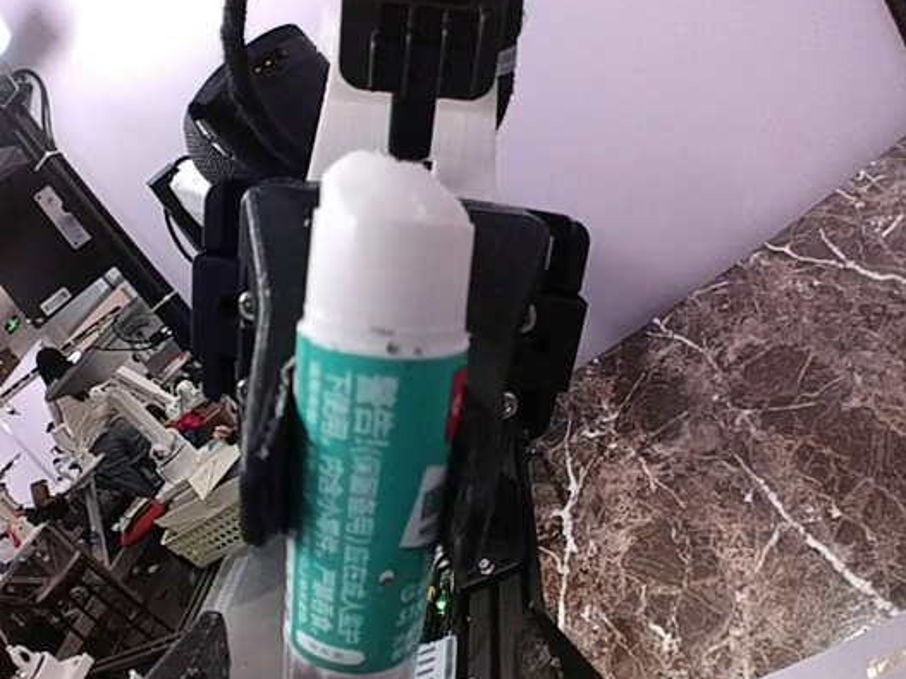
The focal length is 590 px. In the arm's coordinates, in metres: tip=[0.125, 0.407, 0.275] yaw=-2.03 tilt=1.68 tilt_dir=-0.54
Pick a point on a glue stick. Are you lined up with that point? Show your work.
Glue stick: pixel (382, 339)
Spot straight below the gripper: (371, 638)
Error right in the image ≈ 0.037 m
Error up in the image ≈ -0.009 m, after correcting for the viewing angle (in raw pixels, the point is above the landing spot)
Image right, in the arm's axes = (cos(yaw), sin(yaw)) = (cos(-2.03), sin(-2.03)) = (-0.443, -0.896)
Image up, in the arm's axes = (-sin(yaw), cos(yaw)) = (0.896, -0.443)
Move = error right × image right + error up × image up = 0.037 × (-0.443, -0.896) + (-0.009) × (0.896, -0.443) = (-0.024, -0.029) m
Target = tip + move = (0.125, 0.407) + (-0.024, -0.029) = (0.101, 0.378) m
Length of the move = √((-0.024)² + (-0.029)²) = 0.038 m
Lined up (within 0.02 m)? 0.038 ≥ 0.02, so no
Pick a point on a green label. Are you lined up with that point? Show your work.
Green label: pixel (379, 416)
Spot straight below the gripper: (371, 638)
Error right in the image ≈ 0.030 m
Error up in the image ≈ -0.010 m, after correcting for the viewing angle (in raw pixels, the point is above the landing spot)
Image right, in the arm's axes = (cos(yaw), sin(yaw)) = (cos(-2.03), sin(-2.03)) = (-0.443, -0.896)
Image up, in the arm's axes = (-sin(yaw), cos(yaw)) = (0.896, -0.443)
Move = error right × image right + error up × image up = 0.030 × (-0.443, -0.896) + (-0.010) × (0.896, -0.443) = (-0.022, -0.022) m
Target = tip + move = (0.125, 0.407) + (-0.022, -0.022) = (0.103, 0.385) m
Length of the move = √((-0.022)² + (-0.022)²) = 0.031 m
Lined up (within 0.02 m)? 0.031 ≥ 0.02, so no
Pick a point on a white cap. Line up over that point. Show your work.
White cap: pixel (391, 253)
Spot straight below the gripper: (371, 638)
Error right in the image ≈ 0.042 m
Error up in the image ≈ -0.007 m, after correcting for the viewing angle (in raw pixels, the point is above the landing spot)
Image right, in the arm's axes = (cos(yaw), sin(yaw)) = (cos(-2.03), sin(-2.03)) = (-0.443, -0.896)
Image up, in the arm's axes = (-sin(yaw), cos(yaw)) = (0.896, -0.443)
Move = error right × image right + error up × image up = 0.042 × (-0.443, -0.896) + (-0.007) × (0.896, -0.443) = (-0.025, -0.035) m
Target = tip + move = (0.125, 0.407) + (-0.025, -0.035) = (0.100, 0.372) m
Length of the move = √((-0.025)² + (-0.035)²) = 0.043 m
Lined up already (within 0.02 m)? 0.043 ≥ 0.02, so no
